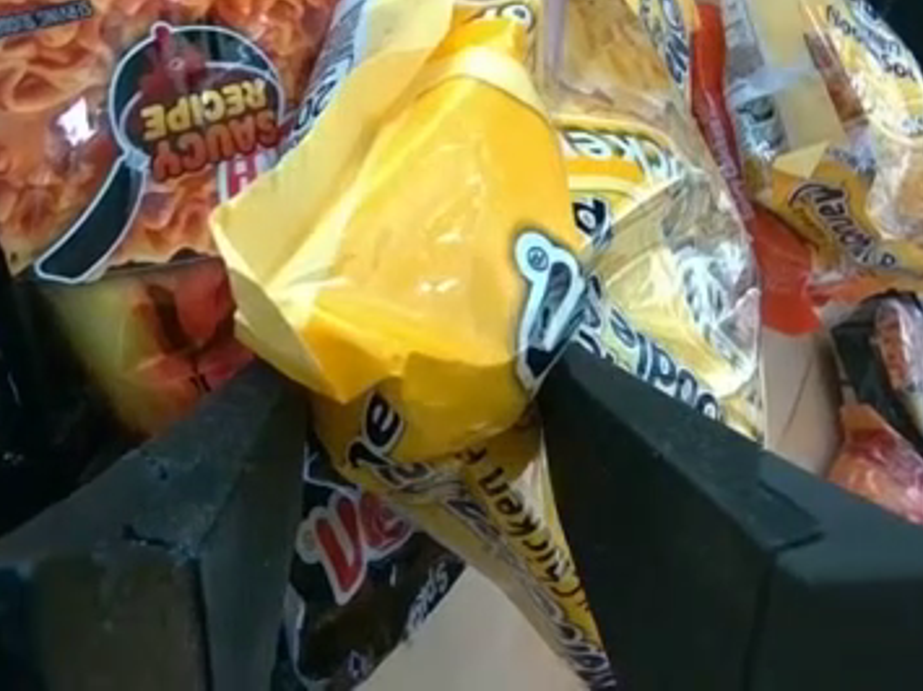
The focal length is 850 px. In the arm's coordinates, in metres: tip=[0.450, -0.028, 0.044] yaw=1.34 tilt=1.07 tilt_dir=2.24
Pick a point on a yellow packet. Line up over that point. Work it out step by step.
Yellow packet: at (510, 250)
Spot straight below the gripper: (425, 377)
Gap right in the image ≈ -0.011 m, ignoring height (the point only appears right of the landing spot because of the viewpoint)
Gap up in the image ≈ 0.009 m
Image right, in the arm's axes = (cos(yaw), sin(yaw)) = (cos(1.34), sin(1.34)) = (0.229, 0.973)
Image up, in the arm's axes = (-sin(yaw), cos(yaw)) = (-0.973, 0.229)
Move = gap right × image right + gap up × image up = -0.011 × (0.229, 0.973) + 0.009 × (-0.973, 0.229) = (-0.011, -0.009) m
New position = tip + move = (0.450, -0.028) + (-0.011, -0.009) = (0.439, -0.037) m
Length of the move = √((-0.011)² + (-0.009)²) = 0.014 m
Lined up before moving (within 0.02 m)? 0.014 < 0.02, so yes
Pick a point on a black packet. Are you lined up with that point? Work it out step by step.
Black packet: at (84, 170)
Spot straight below the gripper: (425, 377)
Gap right in the image ≈ -0.041 m
Gap up in the image ≈ 0.021 m
Image right, in the arm's axes = (cos(yaw), sin(yaw)) = (cos(1.34), sin(1.34)) = (0.229, 0.973)
Image up, in the arm's axes = (-sin(yaw), cos(yaw)) = (-0.973, 0.229)
Move = gap right × image right + gap up × image up = -0.041 × (0.229, 0.973) + 0.021 × (-0.973, 0.229) = (-0.030, -0.035) m
New position = tip + move = (0.450, -0.028) + (-0.030, -0.035) = (0.420, -0.063) m
Length of the move = √((-0.030)² + (-0.035)²) = 0.046 m
Lined up (within 0.02 m)? 0.046 ≥ 0.02, so no
